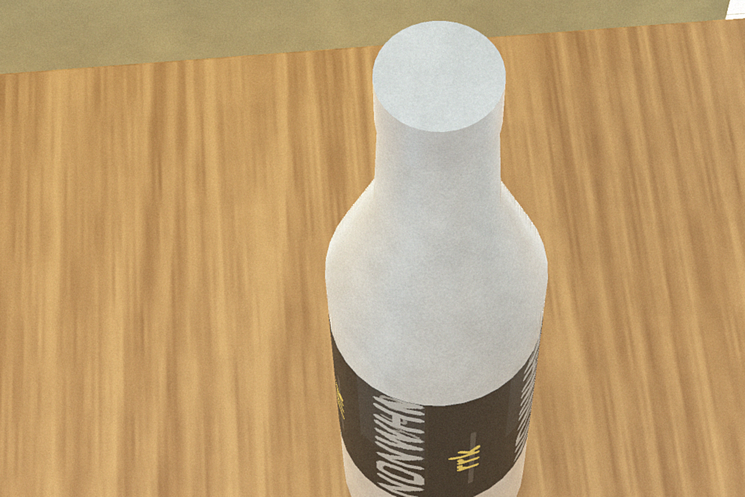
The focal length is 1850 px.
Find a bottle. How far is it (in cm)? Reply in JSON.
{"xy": [436, 283], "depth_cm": 46.2}
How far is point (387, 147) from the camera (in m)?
0.425
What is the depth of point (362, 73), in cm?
69.4
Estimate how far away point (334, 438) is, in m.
0.623
